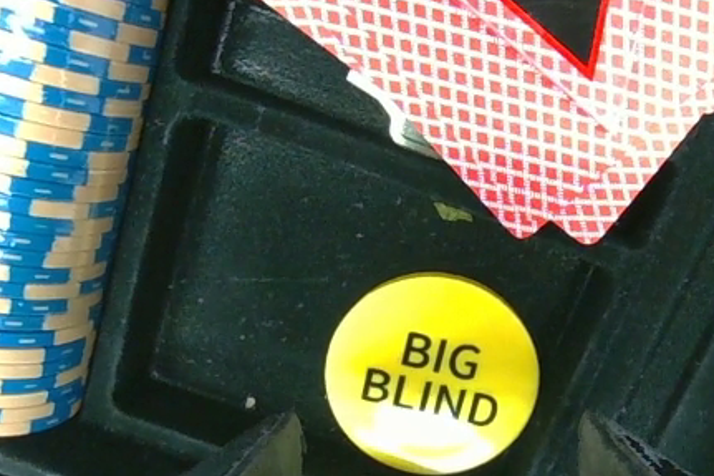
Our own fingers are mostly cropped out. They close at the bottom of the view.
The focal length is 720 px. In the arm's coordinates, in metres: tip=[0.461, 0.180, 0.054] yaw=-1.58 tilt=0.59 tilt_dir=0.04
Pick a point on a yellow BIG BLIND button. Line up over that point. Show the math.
Yellow BIG BLIND button: pixel (431, 370)
Going straight down, the gripper lands at: (438, 437)
Error right in the image ≈ -0.002 m
Error up in the image ≈ 0.015 m
Image right, in the arm's axes = (cos(yaw), sin(yaw)) = (cos(-1.58), sin(-1.58)) = (-0.009, -1.000)
Image up, in the arm's axes = (-sin(yaw), cos(yaw)) = (1.000, -0.009)
Move = error right × image right + error up × image up = -0.002 × (-0.009, -1.000) + 0.015 × (1.000, -0.009) = (0.015, 0.002) m
New position = tip + move = (0.461, 0.180) + (0.015, 0.002) = (0.476, 0.182) m
Length of the move = √(0.015² + 0.002²) = 0.015 m
Lined up to begin with (within 0.02 m)? 0.015 < 0.02, so yes
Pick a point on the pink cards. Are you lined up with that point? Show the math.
Pink cards: pixel (525, 85)
Going straight down, the gripper lands at: (438, 437)
Error right in the image ≈ 0.016 m
Error up in the image ≈ 0.075 m
Image right, in the arm's axes = (cos(yaw), sin(yaw)) = (cos(-1.58), sin(-1.58)) = (-0.009, -1.000)
Image up, in the arm's axes = (-sin(yaw), cos(yaw)) = (1.000, -0.009)
Move = error right × image right + error up × image up = 0.016 × (-0.009, -1.000) + 0.075 × (1.000, -0.009) = (0.075, -0.017) m
New position = tip + move = (0.461, 0.180) + (0.075, -0.017) = (0.536, 0.163) m
Length of the move = √(0.075² + (-0.017)²) = 0.077 m
Lined up (within 0.02 m)? 0.077 ≥ 0.02, so no
